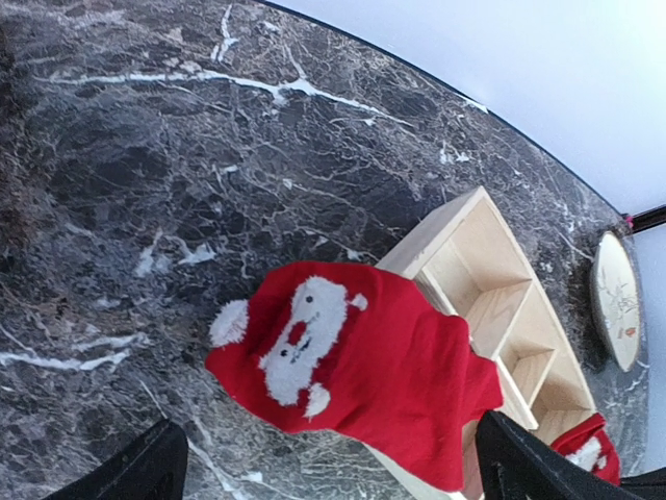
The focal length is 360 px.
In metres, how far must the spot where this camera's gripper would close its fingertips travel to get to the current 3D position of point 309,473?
0.114

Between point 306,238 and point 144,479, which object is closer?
point 144,479

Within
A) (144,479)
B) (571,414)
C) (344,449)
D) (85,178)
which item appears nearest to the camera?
(144,479)

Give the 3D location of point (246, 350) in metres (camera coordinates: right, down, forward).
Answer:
(-0.036, 0.045, 0.157)

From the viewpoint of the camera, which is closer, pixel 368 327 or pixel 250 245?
pixel 368 327

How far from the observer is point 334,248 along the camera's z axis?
222mm

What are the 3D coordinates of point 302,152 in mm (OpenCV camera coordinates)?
(-15, -66, 231)

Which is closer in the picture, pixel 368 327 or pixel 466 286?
pixel 368 327

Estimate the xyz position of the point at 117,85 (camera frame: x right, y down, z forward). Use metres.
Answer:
(-0.131, -0.105, 0.184)

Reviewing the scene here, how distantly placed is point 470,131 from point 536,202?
4.64 inches

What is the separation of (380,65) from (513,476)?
1.053 ft

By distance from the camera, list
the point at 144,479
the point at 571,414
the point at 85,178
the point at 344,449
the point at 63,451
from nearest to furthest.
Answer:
the point at 144,479 → the point at 63,451 → the point at 85,178 → the point at 344,449 → the point at 571,414

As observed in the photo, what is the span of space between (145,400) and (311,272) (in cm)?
10.9

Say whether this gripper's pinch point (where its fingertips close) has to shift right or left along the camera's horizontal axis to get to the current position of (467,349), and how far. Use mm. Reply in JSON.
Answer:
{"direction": "right", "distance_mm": 68}

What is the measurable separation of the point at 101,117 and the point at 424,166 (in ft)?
0.788

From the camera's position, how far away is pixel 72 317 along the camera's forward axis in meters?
0.145

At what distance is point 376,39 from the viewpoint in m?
0.318

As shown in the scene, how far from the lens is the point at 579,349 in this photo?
336 mm

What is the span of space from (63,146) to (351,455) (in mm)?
247

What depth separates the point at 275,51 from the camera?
0.804 feet

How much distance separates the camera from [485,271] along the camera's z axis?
25.4 cm

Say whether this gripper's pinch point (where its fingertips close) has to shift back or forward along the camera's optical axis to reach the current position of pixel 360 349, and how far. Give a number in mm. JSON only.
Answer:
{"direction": "forward", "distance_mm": 54}

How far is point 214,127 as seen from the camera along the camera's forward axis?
0.679 feet

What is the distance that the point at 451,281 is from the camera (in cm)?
25.7

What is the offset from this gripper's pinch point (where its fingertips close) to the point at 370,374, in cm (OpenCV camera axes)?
(1.7, -0.1, 5.2)

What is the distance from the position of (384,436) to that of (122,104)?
23.1cm

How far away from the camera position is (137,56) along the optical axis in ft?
0.636
